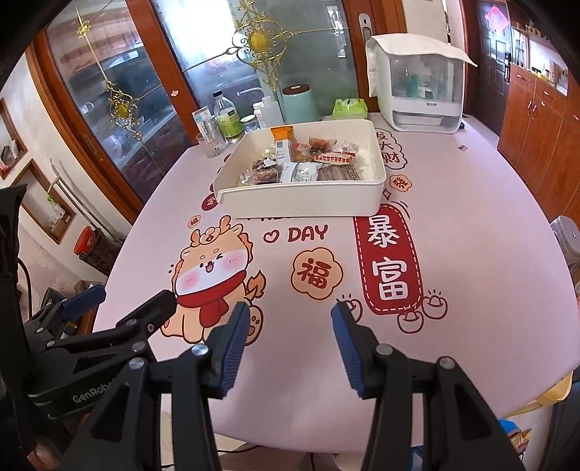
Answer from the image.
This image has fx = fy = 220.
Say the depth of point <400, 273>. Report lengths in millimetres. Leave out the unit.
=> 304
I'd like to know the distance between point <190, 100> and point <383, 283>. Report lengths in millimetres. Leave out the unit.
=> 864
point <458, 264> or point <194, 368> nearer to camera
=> point <194, 368>
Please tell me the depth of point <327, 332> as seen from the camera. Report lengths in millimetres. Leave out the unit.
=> 282
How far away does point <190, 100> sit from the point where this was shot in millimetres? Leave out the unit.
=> 635
